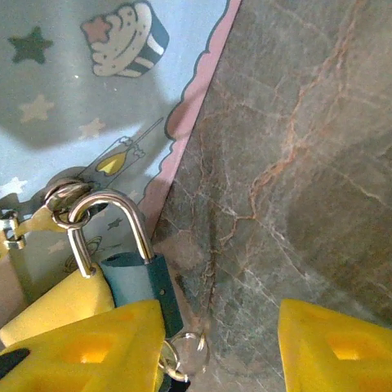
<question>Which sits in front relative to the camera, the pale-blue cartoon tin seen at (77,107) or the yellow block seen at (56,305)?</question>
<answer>The nearer one is the pale-blue cartoon tin.</answer>
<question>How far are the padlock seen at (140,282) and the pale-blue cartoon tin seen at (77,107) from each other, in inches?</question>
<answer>2.3in</answer>
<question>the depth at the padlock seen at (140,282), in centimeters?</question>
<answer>The padlock seen at (140,282) sits about 10.5cm away.</answer>
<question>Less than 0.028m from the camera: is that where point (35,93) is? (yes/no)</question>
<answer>No.</answer>
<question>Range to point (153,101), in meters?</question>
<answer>Point (153,101) sits about 0.085m away.</answer>
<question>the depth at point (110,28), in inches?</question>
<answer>Estimated at 2.5in.</answer>
